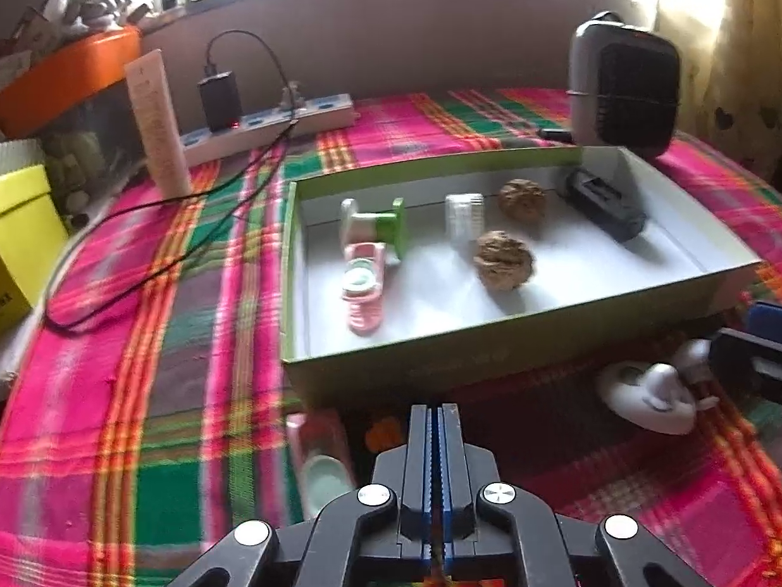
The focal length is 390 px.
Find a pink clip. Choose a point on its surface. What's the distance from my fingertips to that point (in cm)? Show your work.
Where the fingertips would meet: at (430, 418), depth ~ 13.1 cm
Pink clip: at (366, 259), depth ~ 17.8 cm
Ahead = object depth - fingertip depth = 17.8 - 13.1 = 4.7 cm
Right of the fingertips ~ -3.0 cm
Down from the fingertips ~ -6.1 cm
Distance = sqrt(ahead**2 + right**2 + down**2) = sqrt(4.7**2 + (-3.0)**2 + (-6.1)**2) = 8.3 cm
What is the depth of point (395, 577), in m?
0.066
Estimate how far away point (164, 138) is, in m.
0.258
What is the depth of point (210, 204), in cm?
28.6
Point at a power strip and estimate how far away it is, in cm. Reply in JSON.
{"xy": [324, 113], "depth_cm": 37.6}
